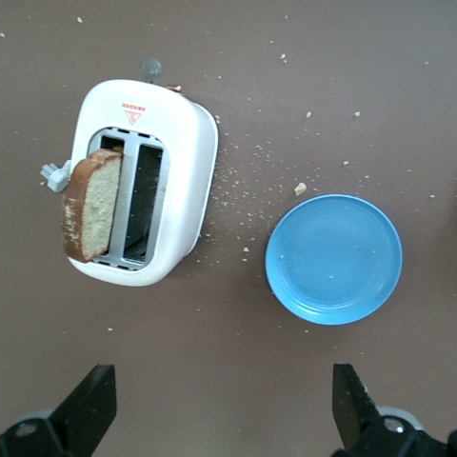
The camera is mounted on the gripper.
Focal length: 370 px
**To get the tool pointing straight at the bread slice at (89, 199), which way do I go and by how much? Roughly is fine.**
left 135 mm, up 77 mm

**Left or right of the gripper: the blue plate at (333, 261)?**
right

**How much more forward travel do the fingers need to be level with the bread slice at (89, 199)? Roughly is fine.**
about 177 mm

**how much further does the gripper need to advance to be level with the blue plate at (333, 261)
Roughly is fine.**
about 394 mm

